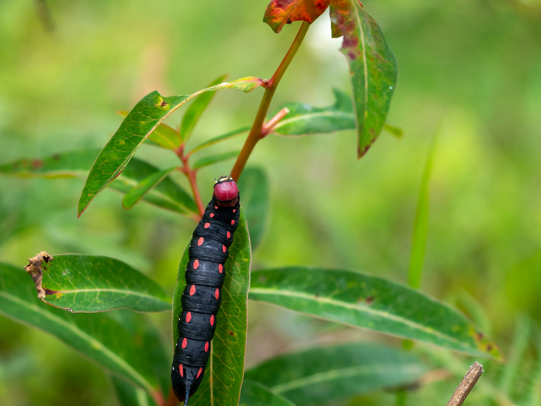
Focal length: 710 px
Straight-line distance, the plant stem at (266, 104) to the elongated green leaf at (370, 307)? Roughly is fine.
About 8 cm.
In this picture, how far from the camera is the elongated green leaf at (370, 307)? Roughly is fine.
Approximately 23 cm.
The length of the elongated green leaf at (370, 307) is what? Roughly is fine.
8 cm end to end.
